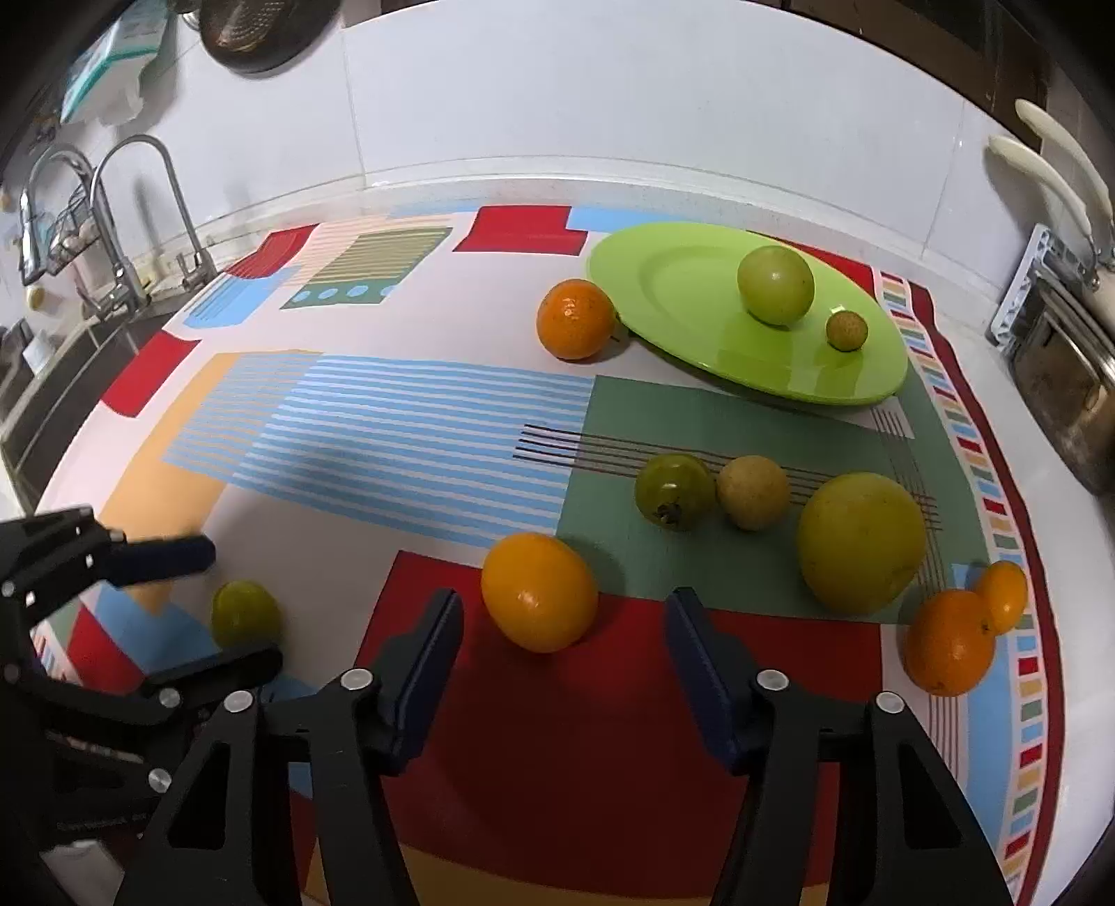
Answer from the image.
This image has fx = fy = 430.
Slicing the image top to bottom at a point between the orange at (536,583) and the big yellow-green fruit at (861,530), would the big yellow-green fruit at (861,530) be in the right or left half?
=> Right.
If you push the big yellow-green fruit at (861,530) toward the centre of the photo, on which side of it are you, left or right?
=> Right.
